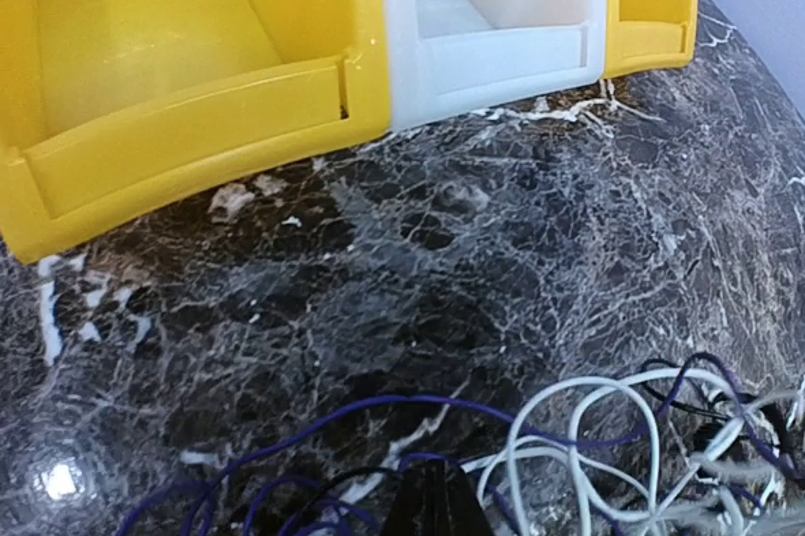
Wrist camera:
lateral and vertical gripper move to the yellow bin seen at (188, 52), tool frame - Left 10 centimeters, up 9 centimeters.
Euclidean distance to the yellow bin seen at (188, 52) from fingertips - 18 centimeters.
